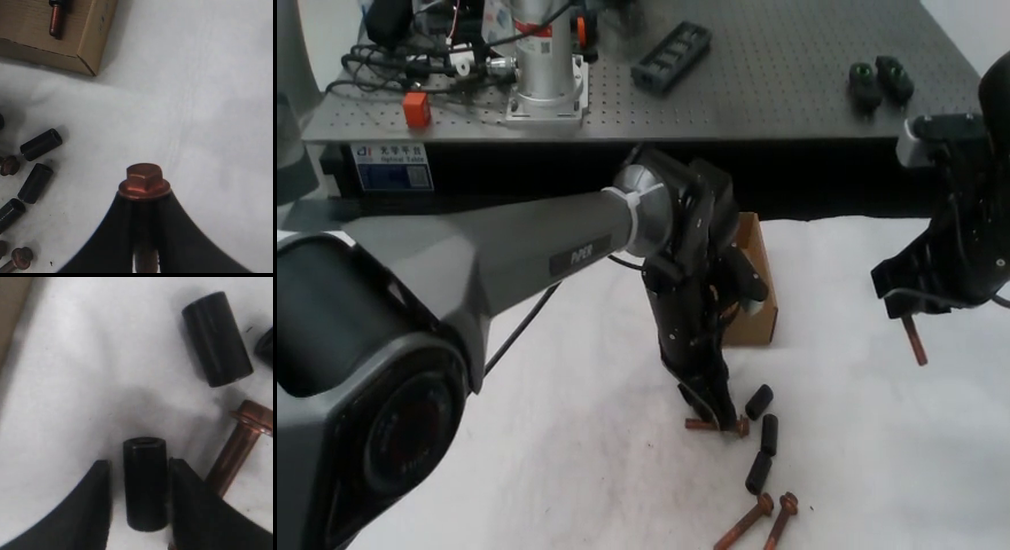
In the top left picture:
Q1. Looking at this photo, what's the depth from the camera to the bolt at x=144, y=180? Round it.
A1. Approx. 10 cm.

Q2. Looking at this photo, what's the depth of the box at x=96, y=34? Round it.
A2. Approx. 24 cm.

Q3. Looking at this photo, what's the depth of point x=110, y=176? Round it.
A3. Approx. 26 cm.

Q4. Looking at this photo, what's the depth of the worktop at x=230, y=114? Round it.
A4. Approx. 25 cm.

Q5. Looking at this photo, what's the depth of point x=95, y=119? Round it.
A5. Approx. 26 cm.

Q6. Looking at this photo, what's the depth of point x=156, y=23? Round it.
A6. Approx. 26 cm.

